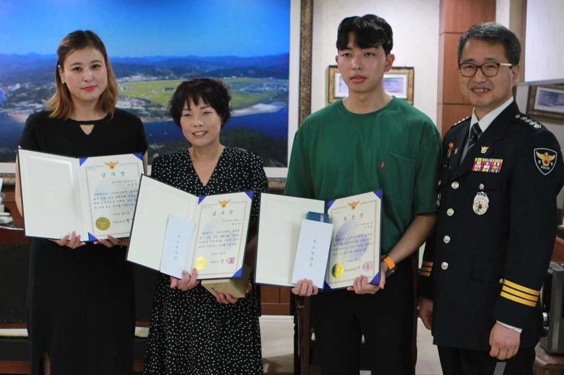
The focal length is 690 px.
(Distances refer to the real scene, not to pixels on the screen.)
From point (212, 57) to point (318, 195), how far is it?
3.43 meters

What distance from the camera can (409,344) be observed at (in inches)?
81.3

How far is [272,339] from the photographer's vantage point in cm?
448

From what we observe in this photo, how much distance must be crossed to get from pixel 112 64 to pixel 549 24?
3220 millimetres

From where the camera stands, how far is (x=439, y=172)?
2068mm

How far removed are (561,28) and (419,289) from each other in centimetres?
245

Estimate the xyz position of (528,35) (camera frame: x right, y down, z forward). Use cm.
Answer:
(164, -101, 447)

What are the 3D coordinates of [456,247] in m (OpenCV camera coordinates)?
(0.49, 0.17, 1.89)

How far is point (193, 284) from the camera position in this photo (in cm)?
206

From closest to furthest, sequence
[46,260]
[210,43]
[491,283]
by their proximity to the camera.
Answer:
[491,283] < [46,260] < [210,43]

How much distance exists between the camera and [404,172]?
2.03m

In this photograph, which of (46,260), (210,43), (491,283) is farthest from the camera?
(210,43)

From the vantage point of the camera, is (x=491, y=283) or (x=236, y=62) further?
(x=236, y=62)

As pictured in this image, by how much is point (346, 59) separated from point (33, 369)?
1.40 meters

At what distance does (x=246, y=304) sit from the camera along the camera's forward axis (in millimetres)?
2233

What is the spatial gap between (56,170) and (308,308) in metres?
1.20

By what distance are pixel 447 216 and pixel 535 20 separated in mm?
2895

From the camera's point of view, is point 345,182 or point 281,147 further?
point 281,147

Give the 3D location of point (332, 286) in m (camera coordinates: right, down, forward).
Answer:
(0.15, 0.29, 1.98)

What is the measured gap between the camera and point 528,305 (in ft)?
5.79

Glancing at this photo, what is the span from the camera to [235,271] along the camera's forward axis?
79.5 inches

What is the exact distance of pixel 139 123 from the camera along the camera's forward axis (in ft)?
7.70

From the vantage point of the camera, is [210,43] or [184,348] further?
[210,43]
